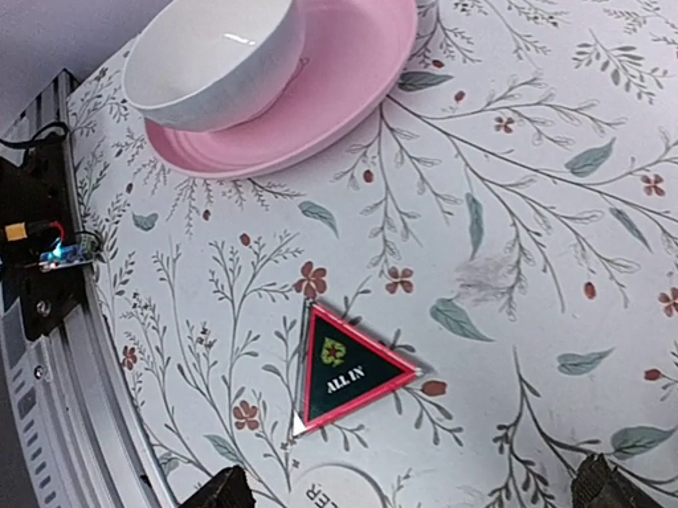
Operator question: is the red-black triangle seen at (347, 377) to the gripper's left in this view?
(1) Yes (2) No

1

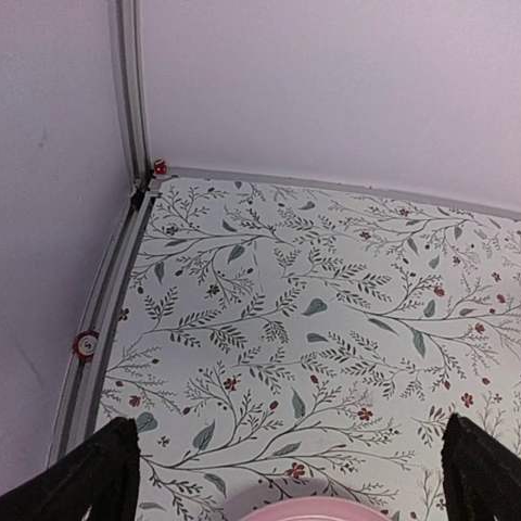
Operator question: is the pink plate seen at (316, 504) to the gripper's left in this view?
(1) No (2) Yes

1

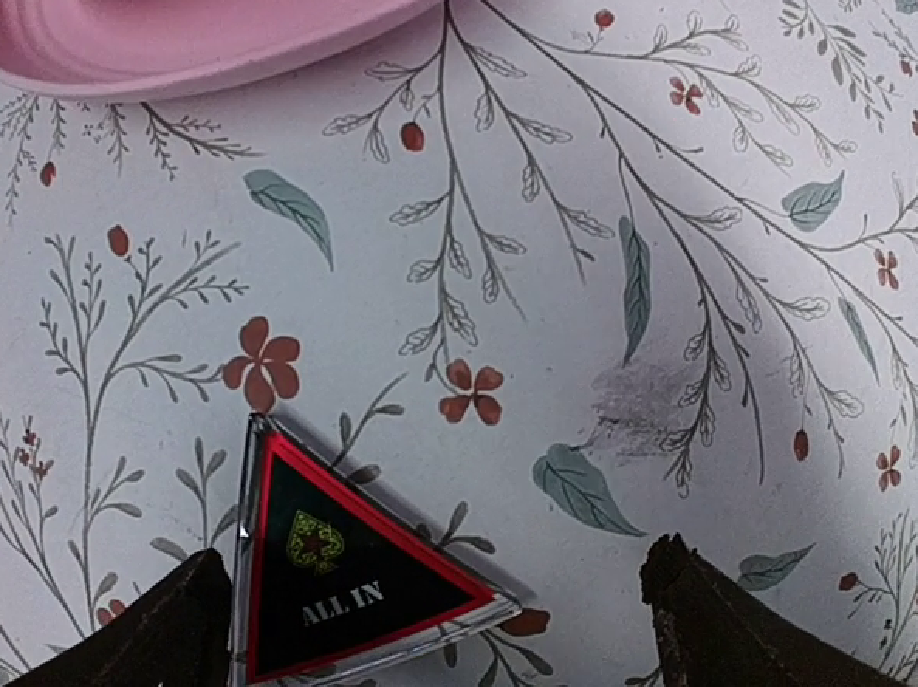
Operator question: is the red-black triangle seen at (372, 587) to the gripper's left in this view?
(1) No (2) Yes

2

